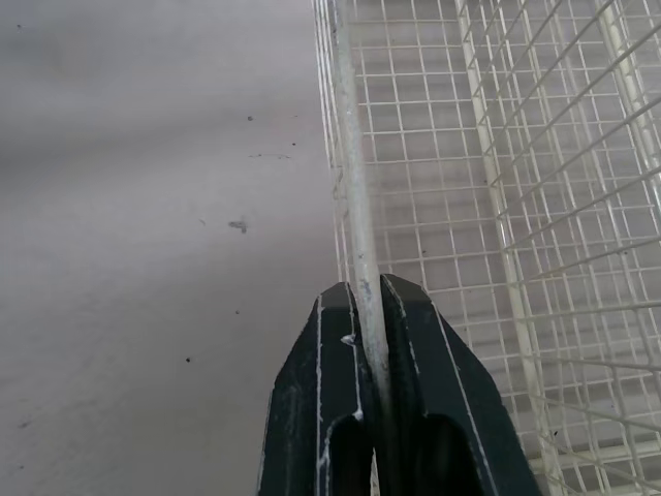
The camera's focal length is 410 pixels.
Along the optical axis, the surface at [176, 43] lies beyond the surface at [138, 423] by 4 cm.
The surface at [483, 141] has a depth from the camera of 18 cm.
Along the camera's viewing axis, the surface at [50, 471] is 14 cm out.
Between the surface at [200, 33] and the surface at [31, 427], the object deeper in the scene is the surface at [200, 33].
